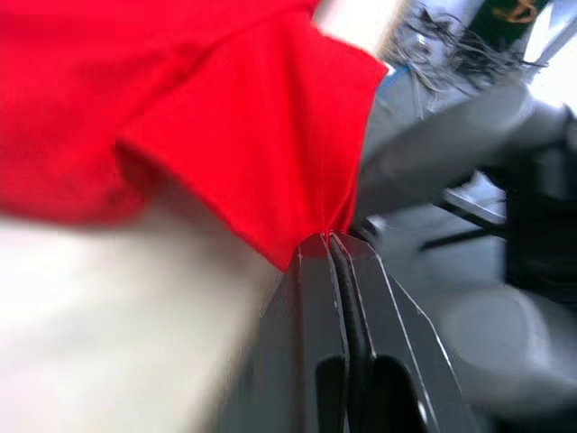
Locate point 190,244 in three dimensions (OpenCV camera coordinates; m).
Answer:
(-0.033, 0.010, 0.120)

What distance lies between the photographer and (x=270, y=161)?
114mm

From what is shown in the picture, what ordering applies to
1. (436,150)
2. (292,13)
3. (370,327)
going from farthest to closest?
(436,150), (292,13), (370,327)

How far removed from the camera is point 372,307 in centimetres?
6.4

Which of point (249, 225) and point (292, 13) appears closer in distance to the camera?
point (249, 225)

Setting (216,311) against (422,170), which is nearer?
(216,311)

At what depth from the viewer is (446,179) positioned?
0.419 meters

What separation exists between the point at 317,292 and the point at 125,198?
0.264 feet

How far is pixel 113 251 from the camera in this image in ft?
0.373

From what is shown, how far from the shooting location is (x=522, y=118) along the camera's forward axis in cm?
34.4

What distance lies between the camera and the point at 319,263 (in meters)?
0.073

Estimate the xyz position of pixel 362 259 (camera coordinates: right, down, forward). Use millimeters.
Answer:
(16, 9, 74)

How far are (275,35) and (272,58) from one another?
0.013 metres

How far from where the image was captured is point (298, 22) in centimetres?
14.8

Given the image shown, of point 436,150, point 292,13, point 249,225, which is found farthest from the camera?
point 436,150

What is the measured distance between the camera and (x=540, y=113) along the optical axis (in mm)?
336

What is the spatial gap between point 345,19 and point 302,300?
191mm

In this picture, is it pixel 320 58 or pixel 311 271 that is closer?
pixel 311 271

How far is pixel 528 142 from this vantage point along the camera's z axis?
0.343 m

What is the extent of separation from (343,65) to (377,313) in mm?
114

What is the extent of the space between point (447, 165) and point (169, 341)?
0.384 m

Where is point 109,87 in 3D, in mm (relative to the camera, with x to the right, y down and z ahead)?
(-68, -49, 134)

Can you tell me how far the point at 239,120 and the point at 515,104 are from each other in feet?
1.133
